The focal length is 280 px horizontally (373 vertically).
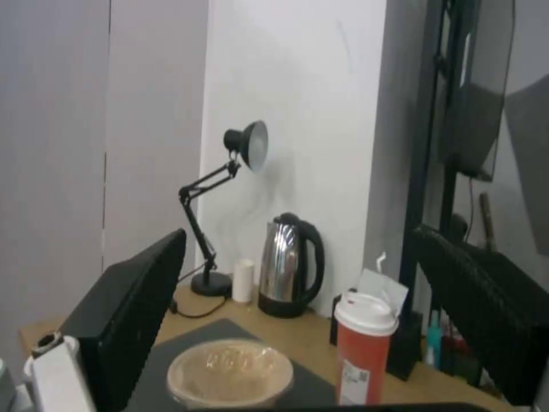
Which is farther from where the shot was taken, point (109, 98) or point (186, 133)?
point (186, 133)

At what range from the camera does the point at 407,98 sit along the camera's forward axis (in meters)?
0.93

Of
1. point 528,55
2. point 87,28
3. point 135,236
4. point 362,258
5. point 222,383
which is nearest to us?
point 222,383

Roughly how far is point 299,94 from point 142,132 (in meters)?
0.72

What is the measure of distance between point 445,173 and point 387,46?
2.047ft

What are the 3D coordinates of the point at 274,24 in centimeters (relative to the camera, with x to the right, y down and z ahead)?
(-0.7, -51.7, 104.7)

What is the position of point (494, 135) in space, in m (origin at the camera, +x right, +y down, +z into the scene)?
(0.936, -0.226, 1.174)

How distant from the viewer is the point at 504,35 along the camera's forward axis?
1005 millimetres

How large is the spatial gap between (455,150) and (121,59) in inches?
48.28

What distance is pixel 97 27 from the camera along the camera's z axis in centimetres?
108.6

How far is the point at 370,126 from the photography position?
0.81m

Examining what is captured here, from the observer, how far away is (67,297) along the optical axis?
1.13 metres

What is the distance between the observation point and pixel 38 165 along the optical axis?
1.04m

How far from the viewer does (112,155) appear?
116.2cm

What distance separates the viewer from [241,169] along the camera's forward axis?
1177mm

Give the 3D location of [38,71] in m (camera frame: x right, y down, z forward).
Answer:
(-0.874, -0.373, 1.008)

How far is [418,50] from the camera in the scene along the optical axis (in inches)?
37.65

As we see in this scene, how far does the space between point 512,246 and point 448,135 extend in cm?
235.2

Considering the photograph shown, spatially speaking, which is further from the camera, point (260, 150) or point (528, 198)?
point (528, 198)

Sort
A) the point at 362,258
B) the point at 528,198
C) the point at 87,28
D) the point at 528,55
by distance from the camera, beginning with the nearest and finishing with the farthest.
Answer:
1. the point at 362,258
2. the point at 87,28
3. the point at 528,198
4. the point at 528,55

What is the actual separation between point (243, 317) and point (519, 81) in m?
2.82

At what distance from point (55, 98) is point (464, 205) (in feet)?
9.07

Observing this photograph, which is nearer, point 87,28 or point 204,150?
point 87,28
